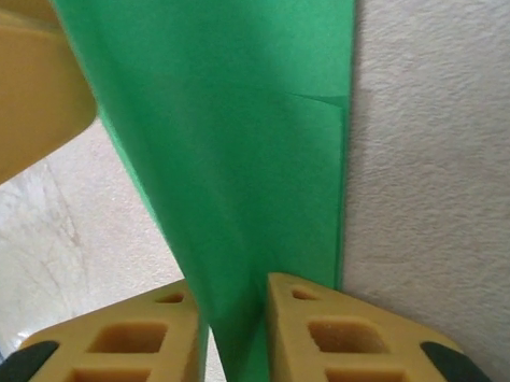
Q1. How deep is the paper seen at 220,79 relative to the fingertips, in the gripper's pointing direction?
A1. 0.008 metres along the approach axis.

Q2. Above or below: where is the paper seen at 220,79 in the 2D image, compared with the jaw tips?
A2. In the 2D image, the paper seen at 220,79 is above the jaw tips.

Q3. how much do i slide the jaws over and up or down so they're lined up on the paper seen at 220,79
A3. Shift 0.004 metres to the left and 0.047 metres up.

